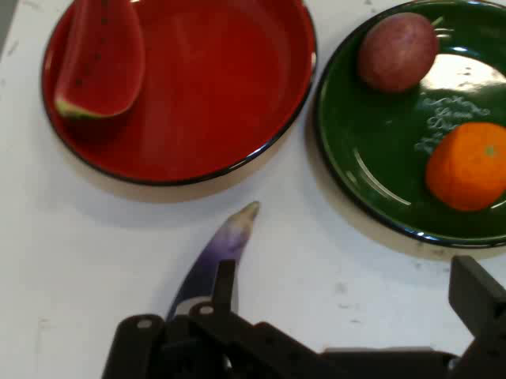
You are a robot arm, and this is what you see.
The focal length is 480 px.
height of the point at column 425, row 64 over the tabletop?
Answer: 41 mm
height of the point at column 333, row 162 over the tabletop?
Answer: 31 mm
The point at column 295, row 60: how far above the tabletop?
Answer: 19 mm
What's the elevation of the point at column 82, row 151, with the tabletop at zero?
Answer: 40 mm
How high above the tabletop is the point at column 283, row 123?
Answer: 38 mm
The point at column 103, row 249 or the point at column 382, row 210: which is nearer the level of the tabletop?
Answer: the point at column 103, row 249
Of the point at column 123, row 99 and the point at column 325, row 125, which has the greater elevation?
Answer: the point at column 123, row 99
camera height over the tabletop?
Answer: 385 mm
